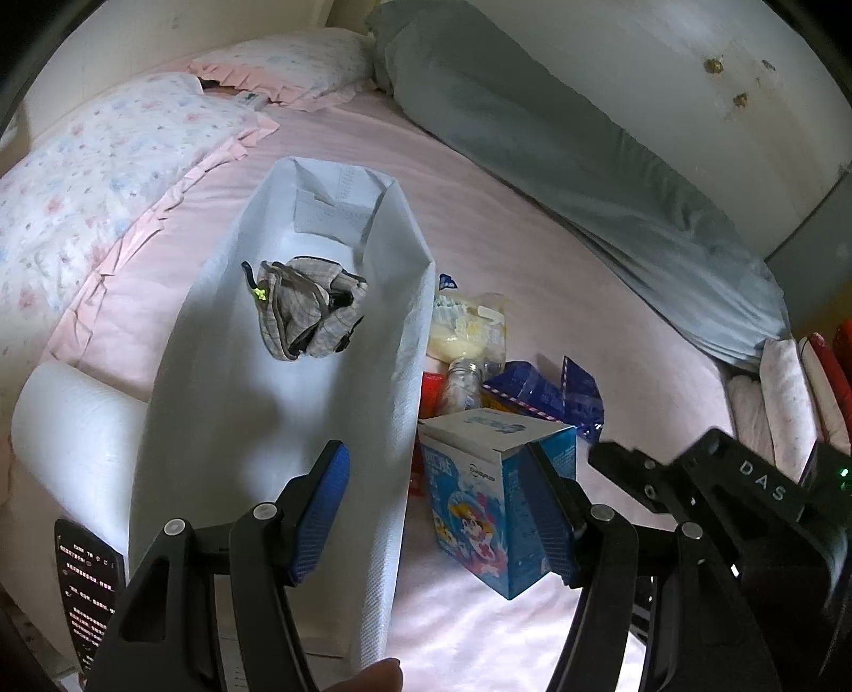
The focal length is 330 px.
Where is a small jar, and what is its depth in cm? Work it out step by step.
Location: (466, 384)
Edges: (443, 386), (481, 388)
Size in pixels = sqrt((481 - 443)**2 + (388 - 386)**2) = 38 px
Physical size ~ 3.2 cm
Depth = focal length * physical size / size in pixels = 330 * 3.2 / 38 = 27.8 cm
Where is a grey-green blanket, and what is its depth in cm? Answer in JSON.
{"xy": [559, 159], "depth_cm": 47.1}
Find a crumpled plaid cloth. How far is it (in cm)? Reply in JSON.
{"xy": [303, 309], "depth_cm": 18.8}
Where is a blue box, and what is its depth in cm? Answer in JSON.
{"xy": [494, 495], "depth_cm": 13.8}
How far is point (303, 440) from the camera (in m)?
0.211
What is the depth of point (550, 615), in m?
0.206
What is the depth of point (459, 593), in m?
0.198
